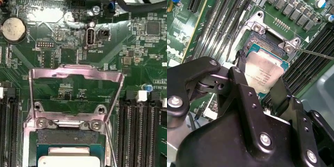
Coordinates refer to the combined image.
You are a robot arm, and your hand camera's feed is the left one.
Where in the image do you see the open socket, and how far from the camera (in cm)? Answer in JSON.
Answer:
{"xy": [68, 137], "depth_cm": 16.5}

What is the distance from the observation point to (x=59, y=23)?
0.20 m

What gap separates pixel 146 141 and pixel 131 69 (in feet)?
0.21

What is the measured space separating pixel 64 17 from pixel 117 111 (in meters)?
0.10

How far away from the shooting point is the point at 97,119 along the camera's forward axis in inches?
7.81

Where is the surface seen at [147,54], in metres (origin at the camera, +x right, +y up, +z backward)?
(0.056, 0.026, -0.208)

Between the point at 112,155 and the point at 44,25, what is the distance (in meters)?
0.13

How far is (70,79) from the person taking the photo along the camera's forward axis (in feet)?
0.65

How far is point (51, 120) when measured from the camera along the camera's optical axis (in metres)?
0.19

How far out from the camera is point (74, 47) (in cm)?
19.9

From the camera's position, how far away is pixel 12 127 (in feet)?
0.62

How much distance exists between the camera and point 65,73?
144mm

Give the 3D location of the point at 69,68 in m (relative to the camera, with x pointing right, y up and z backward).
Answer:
(-0.009, 0.009, -0.143)

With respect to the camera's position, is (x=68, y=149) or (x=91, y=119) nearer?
(x=68, y=149)

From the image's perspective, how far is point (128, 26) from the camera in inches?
8.12

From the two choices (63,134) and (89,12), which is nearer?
(63,134)

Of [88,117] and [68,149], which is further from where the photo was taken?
[88,117]
